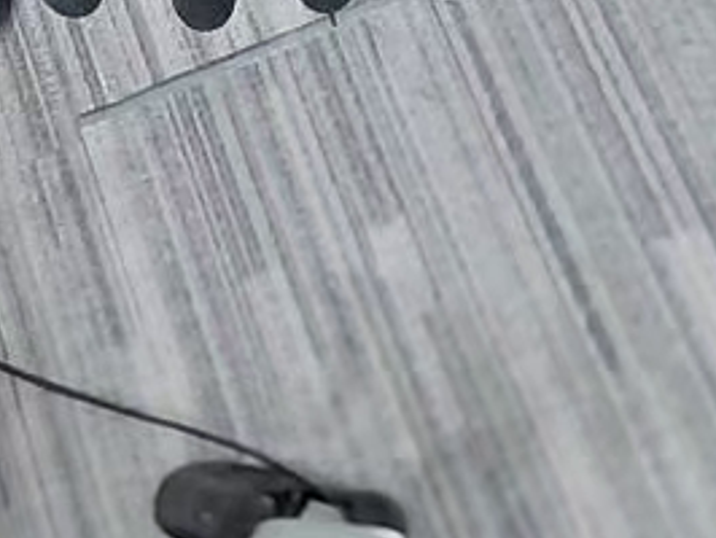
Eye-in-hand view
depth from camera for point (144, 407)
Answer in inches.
26.4 in
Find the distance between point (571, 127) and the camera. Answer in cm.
70.1 cm
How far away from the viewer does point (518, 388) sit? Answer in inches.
26.6 in
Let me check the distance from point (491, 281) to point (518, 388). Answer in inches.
3.2 in
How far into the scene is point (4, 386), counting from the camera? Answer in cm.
67.2 cm
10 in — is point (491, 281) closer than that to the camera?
No
